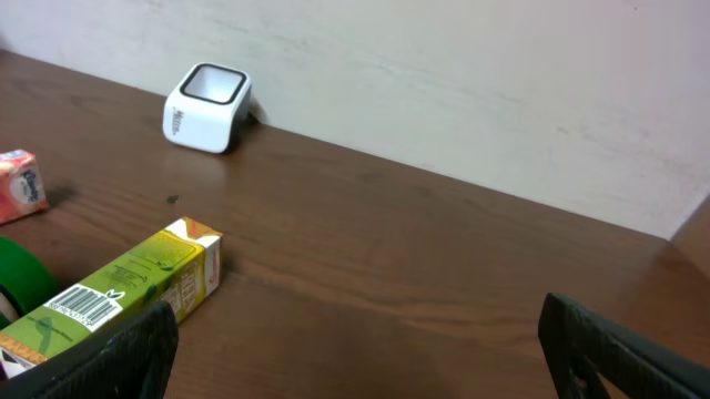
Q: Range to the green packet at pixel <169, 270>?
A: 23.1 centimetres
Q: lateral delta fingertips to the barcode at pixel <82, 304>
A: left 14.9 centimetres
Q: How far ahead of your fingertips is the barcode at pixel <82, 304>, counting only the way the gripper faces?
A: 8.1 centimetres
Q: how much to nudge the hand left or right for the green packet at pixel <169, 270>
A: left 11.9 centimetres
